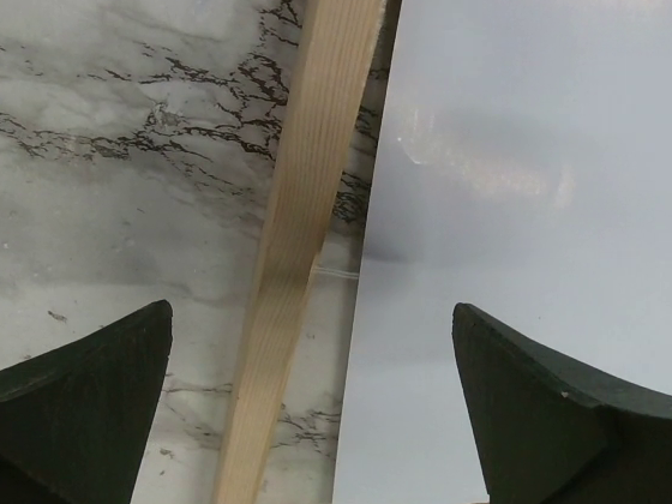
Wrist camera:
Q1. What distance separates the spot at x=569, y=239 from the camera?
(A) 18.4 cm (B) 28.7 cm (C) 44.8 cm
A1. (A) 18.4 cm

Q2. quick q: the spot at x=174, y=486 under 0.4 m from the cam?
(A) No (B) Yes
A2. (B) Yes

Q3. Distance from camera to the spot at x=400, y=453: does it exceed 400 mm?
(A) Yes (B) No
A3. (B) No

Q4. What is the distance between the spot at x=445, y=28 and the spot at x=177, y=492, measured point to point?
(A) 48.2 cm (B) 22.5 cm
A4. (B) 22.5 cm

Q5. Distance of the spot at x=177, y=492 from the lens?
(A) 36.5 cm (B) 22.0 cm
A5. (B) 22.0 cm

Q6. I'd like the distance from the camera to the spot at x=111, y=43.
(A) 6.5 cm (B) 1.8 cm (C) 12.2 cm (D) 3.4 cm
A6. (C) 12.2 cm

